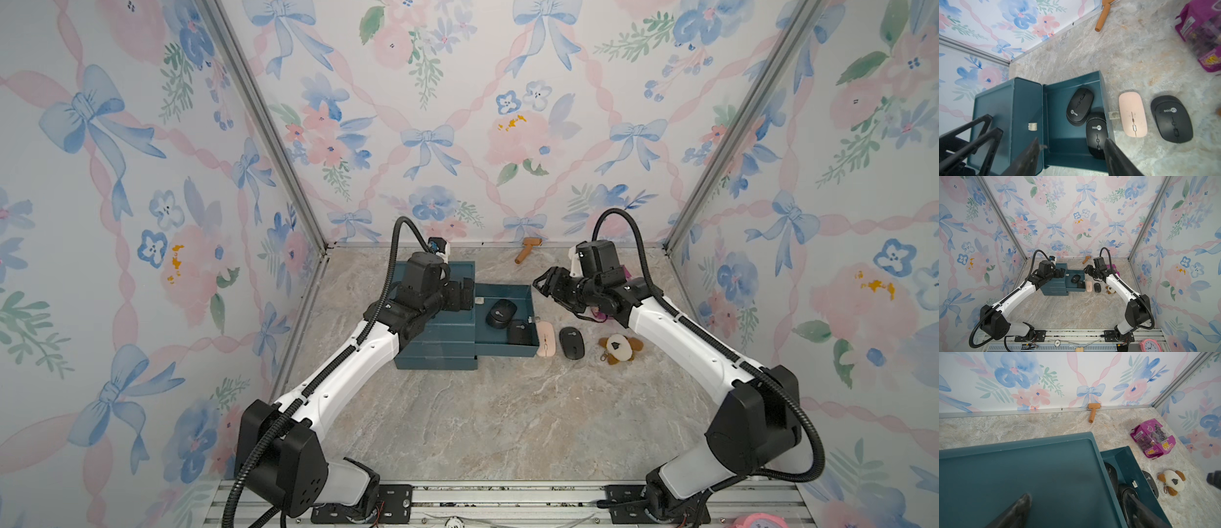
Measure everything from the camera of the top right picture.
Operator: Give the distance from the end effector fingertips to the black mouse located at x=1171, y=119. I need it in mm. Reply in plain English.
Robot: The gap between the jaw tips and the black mouse located at x=1171, y=119 is about 250 millimetres.
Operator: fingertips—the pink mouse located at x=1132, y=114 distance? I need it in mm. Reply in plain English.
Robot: The pink mouse located at x=1132, y=114 lies roughly 226 millimetres from the fingertips.
